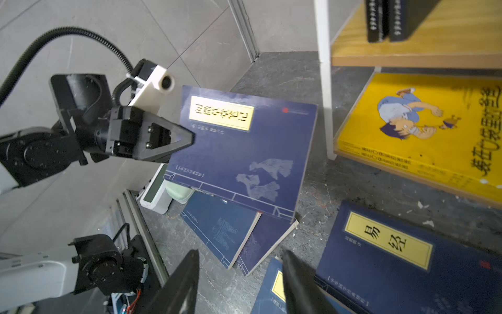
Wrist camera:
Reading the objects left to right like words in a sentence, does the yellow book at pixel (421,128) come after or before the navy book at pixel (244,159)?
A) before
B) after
B
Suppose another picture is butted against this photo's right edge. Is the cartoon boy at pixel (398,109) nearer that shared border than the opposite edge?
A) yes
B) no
A
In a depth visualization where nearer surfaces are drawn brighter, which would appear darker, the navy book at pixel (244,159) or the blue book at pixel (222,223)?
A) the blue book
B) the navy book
A
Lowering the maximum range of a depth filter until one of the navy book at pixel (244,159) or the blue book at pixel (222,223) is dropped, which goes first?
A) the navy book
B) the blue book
B
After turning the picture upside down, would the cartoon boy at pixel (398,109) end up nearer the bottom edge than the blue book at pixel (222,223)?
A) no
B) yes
B
